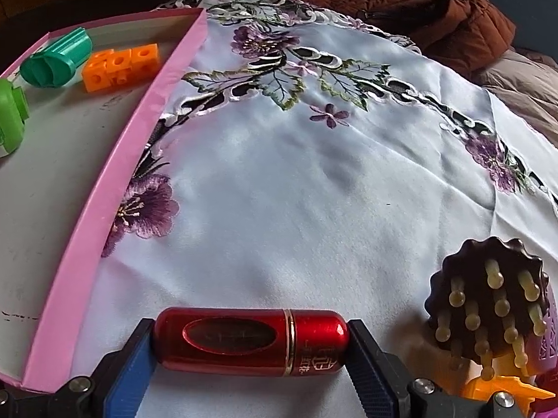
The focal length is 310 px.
Query: Estimate the distance from the camera to the pink-walled box. [m]
Result: around 0.148 meters
Query: Estimate the distance from the camera to the red metallic capsule. [m]
Result: around 0.101 meters
Query: Could you tell me the width of the red metallic capsule (m)?
Result: around 0.024 meters
